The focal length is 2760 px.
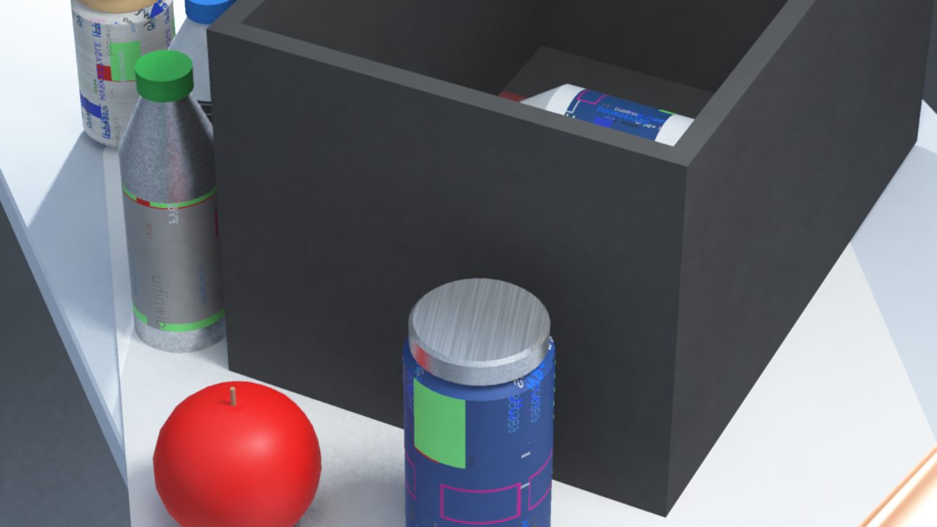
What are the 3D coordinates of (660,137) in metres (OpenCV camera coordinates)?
(0.110, -0.072, 1.581)

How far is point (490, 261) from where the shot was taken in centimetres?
137.0

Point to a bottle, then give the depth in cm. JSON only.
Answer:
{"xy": [171, 210], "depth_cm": 145.8}

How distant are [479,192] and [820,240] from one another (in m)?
0.271

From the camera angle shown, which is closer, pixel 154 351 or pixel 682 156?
pixel 682 156

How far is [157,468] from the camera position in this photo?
4.493ft

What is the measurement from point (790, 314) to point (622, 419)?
6.98 inches

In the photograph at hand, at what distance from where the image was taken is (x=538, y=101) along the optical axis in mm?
1617

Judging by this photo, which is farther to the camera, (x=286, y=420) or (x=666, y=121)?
(x=666, y=121)

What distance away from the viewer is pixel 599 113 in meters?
1.597

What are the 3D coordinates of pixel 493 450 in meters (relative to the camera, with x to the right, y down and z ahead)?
(0.012, 0.089, 1.311)

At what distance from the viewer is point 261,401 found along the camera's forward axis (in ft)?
4.485

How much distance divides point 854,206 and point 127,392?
42.9 centimetres

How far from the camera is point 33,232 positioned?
1610 mm

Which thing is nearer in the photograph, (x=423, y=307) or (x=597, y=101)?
(x=423, y=307)

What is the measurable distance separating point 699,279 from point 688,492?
13.7cm

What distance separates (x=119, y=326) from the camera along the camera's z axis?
5.039ft

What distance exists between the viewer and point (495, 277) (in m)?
1.374
